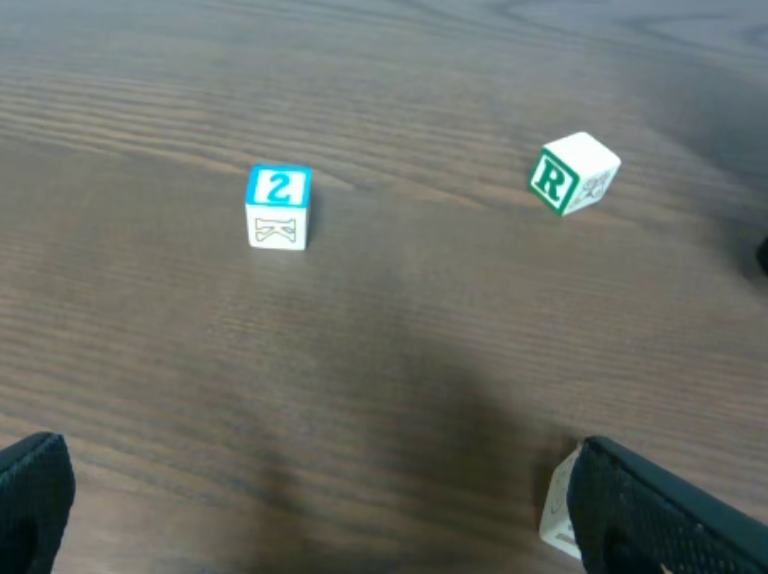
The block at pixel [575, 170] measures 4 cm across.
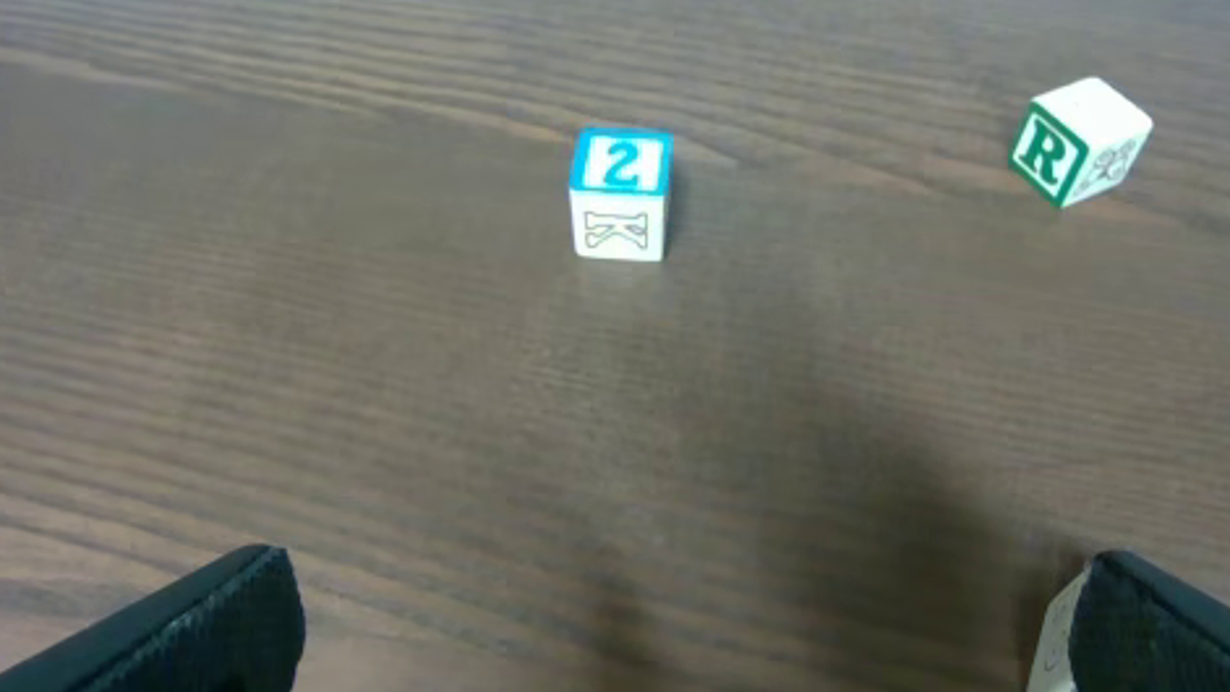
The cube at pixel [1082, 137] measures 4 cm across.
